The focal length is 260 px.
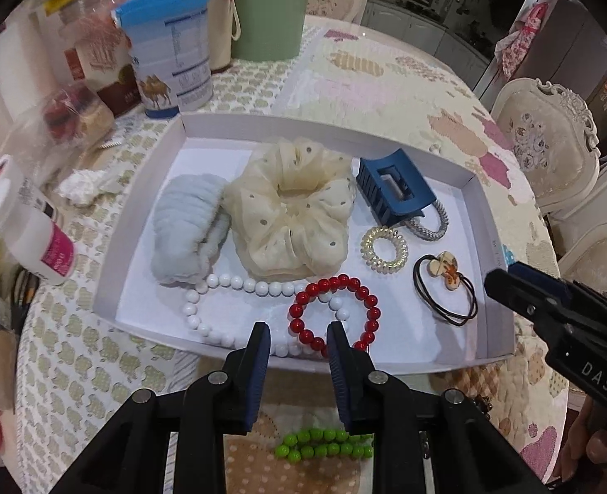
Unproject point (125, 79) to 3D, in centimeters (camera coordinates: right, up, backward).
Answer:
(-23.7, 23.3, -22.6)

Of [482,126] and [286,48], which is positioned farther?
[482,126]

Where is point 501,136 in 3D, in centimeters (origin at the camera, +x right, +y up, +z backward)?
(42.6, 24.8, -38.9)

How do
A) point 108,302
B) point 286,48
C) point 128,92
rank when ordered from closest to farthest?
point 108,302
point 128,92
point 286,48

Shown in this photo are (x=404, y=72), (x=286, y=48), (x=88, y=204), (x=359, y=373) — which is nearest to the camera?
(x=359, y=373)

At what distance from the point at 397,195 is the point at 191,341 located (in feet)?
0.671

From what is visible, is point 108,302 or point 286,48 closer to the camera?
point 108,302

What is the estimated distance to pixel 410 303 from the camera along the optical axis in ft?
0.628

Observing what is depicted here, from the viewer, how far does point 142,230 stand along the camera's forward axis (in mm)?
187

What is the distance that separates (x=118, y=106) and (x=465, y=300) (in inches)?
18.95

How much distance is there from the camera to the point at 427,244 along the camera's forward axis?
8.65 inches

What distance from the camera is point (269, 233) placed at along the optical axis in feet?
0.546

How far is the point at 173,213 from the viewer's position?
0.512ft

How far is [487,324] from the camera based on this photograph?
192mm

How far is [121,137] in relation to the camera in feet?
0.779

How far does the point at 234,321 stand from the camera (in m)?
0.167

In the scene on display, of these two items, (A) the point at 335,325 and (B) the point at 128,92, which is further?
(B) the point at 128,92

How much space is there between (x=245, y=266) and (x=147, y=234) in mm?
93

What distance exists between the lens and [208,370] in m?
0.152

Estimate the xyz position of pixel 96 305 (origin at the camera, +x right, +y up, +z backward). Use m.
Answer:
(-0.142, -0.037, -0.130)

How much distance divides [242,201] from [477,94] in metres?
2.293

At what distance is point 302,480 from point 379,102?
44.6cm

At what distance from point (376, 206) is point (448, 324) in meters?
0.121
